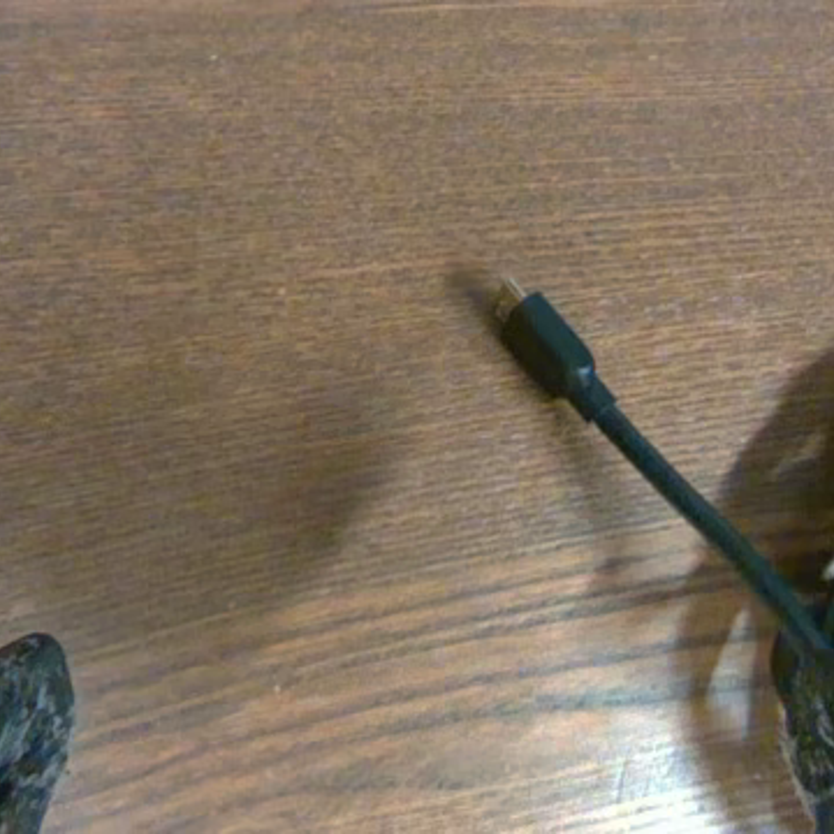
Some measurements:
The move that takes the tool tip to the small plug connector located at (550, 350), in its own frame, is 2 centimetres to the right, 2 centimetres up and 8 centimetres forward.
